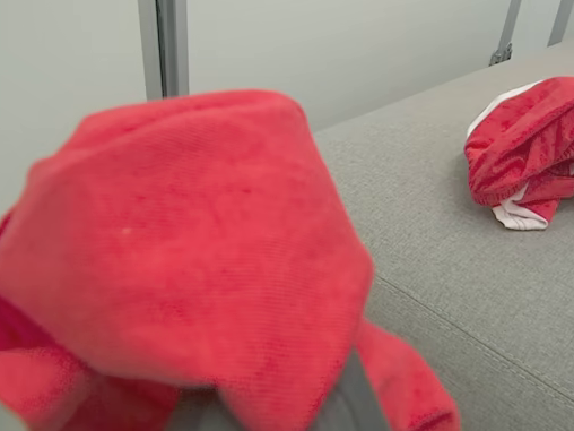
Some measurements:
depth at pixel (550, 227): 47.1cm.
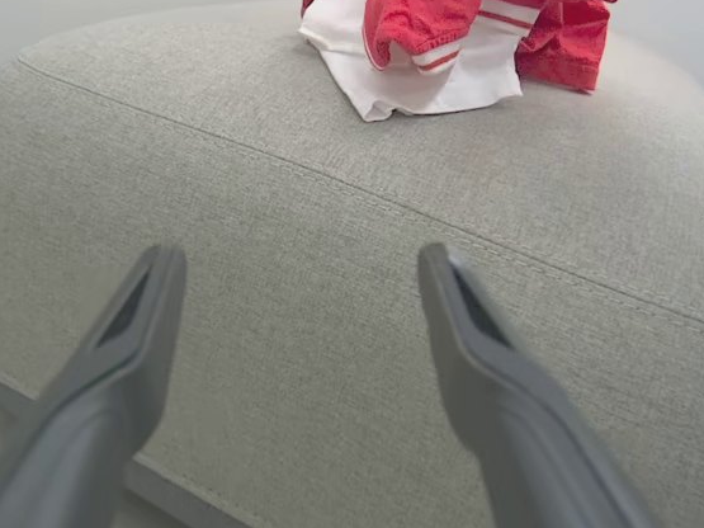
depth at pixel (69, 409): 7.2cm.
